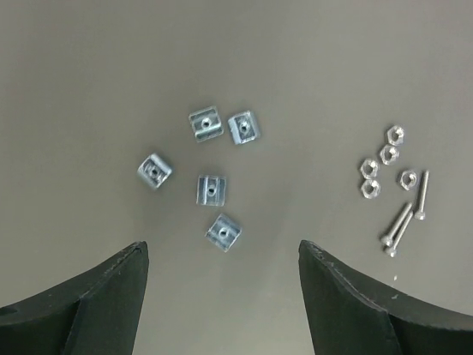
What is the distance that the fingertips are from the nuts at pixel <211, 189>? Reply in plain English. 9.7 centimeters in a straight line.
